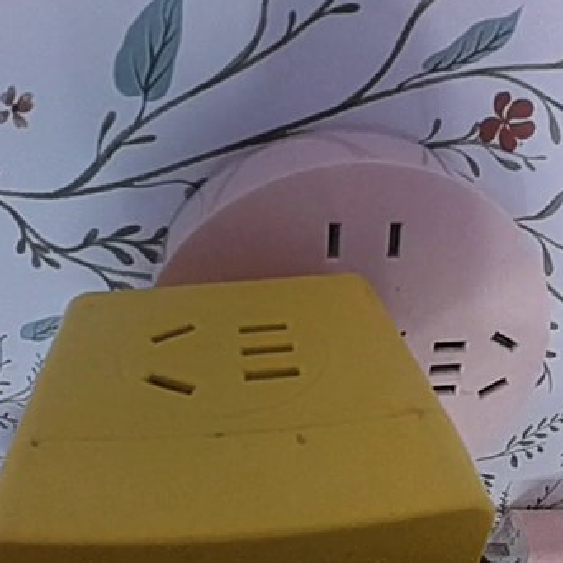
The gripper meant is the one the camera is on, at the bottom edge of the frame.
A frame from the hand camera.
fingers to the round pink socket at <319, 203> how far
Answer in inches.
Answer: approx. 2.5 inches
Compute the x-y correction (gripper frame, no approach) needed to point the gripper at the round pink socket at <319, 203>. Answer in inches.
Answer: 0.6 inches to the right / 2.0 inches up
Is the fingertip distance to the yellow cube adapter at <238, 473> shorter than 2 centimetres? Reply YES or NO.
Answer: NO
